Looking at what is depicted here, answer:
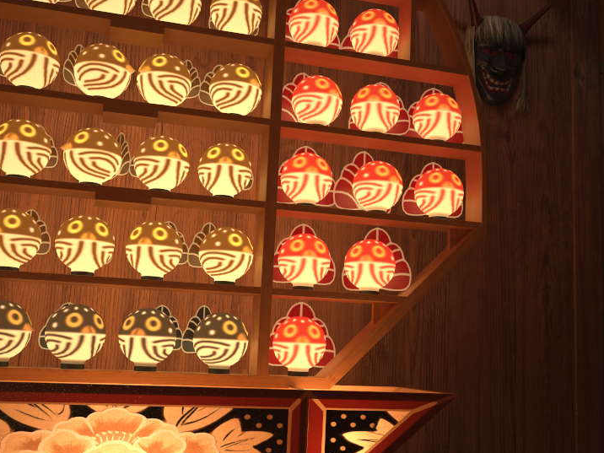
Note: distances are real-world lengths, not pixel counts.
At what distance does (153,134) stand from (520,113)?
1.38 metres

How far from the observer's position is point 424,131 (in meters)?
2.10

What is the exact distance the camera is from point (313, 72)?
8.81 ft

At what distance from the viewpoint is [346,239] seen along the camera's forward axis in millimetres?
2620

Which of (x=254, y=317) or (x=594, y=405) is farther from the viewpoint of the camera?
(x=594, y=405)

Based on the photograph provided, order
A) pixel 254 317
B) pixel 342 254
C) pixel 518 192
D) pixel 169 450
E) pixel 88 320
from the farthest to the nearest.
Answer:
pixel 518 192, pixel 342 254, pixel 254 317, pixel 88 320, pixel 169 450

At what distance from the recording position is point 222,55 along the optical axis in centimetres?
261

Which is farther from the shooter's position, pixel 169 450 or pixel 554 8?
pixel 554 8

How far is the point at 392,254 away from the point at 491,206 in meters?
0.92

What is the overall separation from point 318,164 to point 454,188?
39 centimetres

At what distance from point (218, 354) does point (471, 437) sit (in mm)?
1218

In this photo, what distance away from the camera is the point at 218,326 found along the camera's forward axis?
183 cm

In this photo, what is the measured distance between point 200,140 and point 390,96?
2.53ft

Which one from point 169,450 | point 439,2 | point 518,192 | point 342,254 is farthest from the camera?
point 518,192

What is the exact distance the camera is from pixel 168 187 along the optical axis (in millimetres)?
1895

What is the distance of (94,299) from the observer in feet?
7.80

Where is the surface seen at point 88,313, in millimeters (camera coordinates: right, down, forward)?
(-503, 206, 1777)

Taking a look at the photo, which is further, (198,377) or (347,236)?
(347,236)

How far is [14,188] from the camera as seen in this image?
1.82 meters

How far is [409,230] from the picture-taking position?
8.82ft

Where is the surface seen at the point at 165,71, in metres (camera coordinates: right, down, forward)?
(-0.34, -0.39, 1.90)

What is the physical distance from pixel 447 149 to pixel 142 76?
851 mm

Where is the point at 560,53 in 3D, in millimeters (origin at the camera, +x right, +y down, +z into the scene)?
(1037, -693, 2972)
